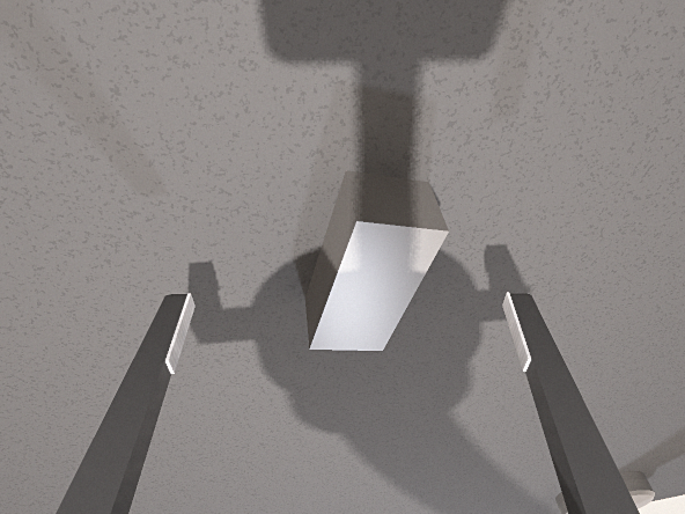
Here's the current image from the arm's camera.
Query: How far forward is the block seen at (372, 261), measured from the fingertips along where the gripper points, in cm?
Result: 0.5 centimetres
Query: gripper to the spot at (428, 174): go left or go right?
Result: right
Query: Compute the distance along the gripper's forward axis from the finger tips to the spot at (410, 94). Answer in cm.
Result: 2.8 centimetres
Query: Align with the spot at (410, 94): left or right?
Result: right
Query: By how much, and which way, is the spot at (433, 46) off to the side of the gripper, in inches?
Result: 0.9 inches right
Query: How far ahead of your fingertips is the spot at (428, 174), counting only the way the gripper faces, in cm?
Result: 3.1 centimetres
